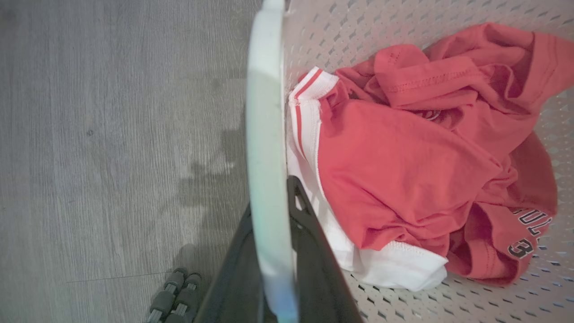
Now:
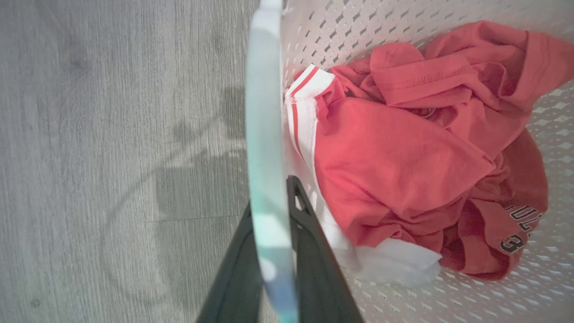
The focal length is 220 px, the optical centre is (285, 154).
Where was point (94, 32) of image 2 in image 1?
out of view
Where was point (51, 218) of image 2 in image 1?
[108, 75]
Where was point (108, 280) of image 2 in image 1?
[142, 116]
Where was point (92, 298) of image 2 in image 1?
[130, 129]
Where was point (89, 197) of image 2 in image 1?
[133, 62]
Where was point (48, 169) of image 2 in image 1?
[108, 45]
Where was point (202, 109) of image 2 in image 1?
[205, 12]
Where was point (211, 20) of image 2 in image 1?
out of view
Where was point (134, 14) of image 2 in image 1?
out of view
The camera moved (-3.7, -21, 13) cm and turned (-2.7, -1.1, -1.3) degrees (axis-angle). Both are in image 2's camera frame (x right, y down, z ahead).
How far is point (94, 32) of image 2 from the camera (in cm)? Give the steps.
In image 1: out of view, so can't triangulate
Estimated depth ≈ 20.6 cm
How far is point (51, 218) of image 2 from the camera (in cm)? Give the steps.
In image 1: (108, 75)
Lens distortion: too large to triangulate
Estimated depth ≈ 20.7 cm
